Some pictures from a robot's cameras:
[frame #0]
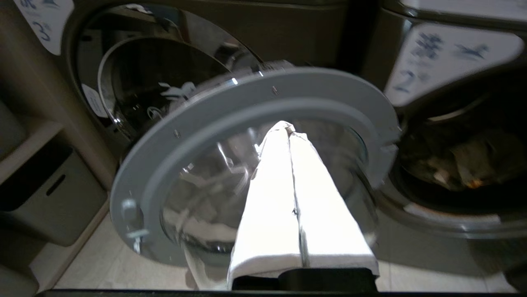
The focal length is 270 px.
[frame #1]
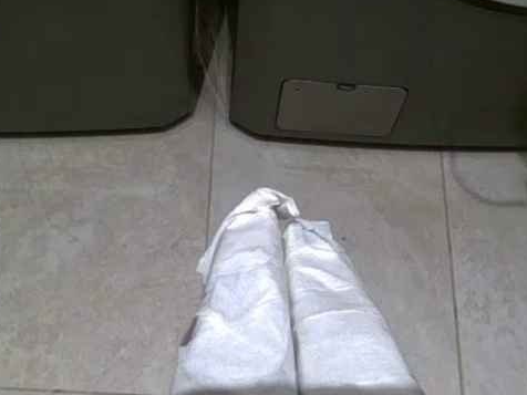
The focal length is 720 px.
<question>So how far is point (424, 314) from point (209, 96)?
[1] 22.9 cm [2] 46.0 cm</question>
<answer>[2]</answer>
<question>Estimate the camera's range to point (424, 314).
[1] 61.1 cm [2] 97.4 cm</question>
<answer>[2]</answer>
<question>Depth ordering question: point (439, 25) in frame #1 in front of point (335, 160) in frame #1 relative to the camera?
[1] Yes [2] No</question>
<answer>[1]</answer>
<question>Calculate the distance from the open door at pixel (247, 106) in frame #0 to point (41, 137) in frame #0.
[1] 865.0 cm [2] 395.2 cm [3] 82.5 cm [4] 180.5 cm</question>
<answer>[3]</answer>
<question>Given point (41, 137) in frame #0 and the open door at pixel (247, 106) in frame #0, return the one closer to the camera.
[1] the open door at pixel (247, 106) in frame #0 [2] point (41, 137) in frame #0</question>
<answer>[1]</answer>
